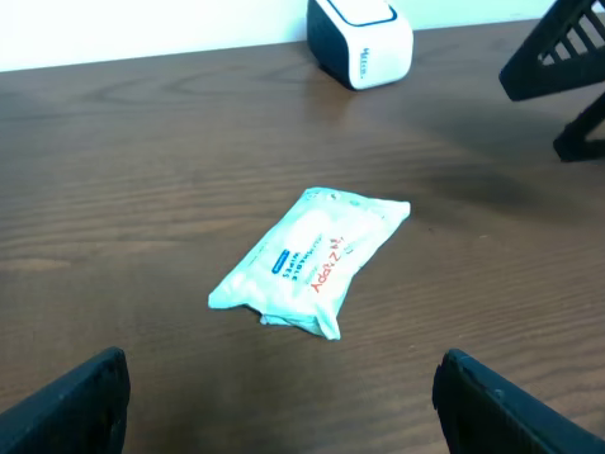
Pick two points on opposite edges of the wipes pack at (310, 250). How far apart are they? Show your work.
True size: about 10.3 cm
Edge pixels: (270, 323), (344, 192)
Apparent size = sqrt((344 - 270)^2 + (323 - 192)^2) = 150 px
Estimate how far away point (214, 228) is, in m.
0.308
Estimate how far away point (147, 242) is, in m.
0.298
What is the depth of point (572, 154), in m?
0.226
